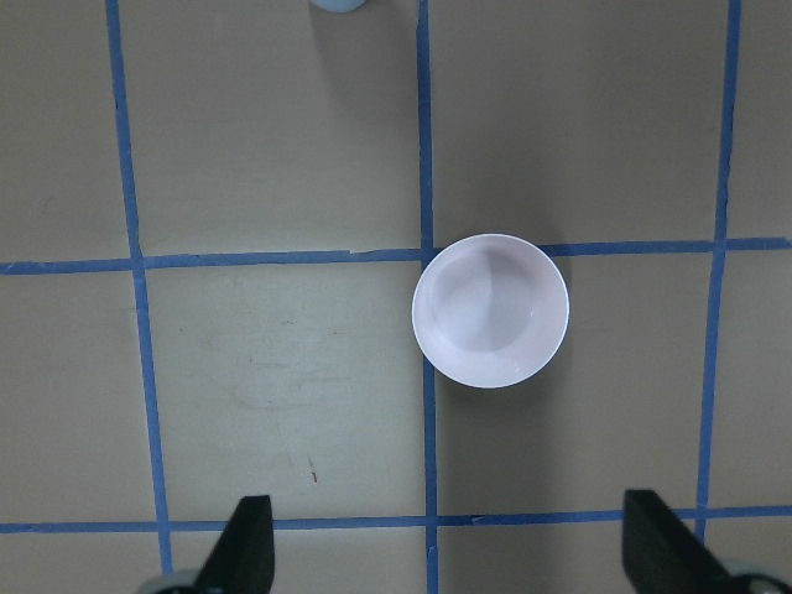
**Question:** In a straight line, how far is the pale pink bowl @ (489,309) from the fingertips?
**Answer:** The Euclidean distance from the gripper fingertips to the pale pink bowl @ (489,309) is 327 millimeters.

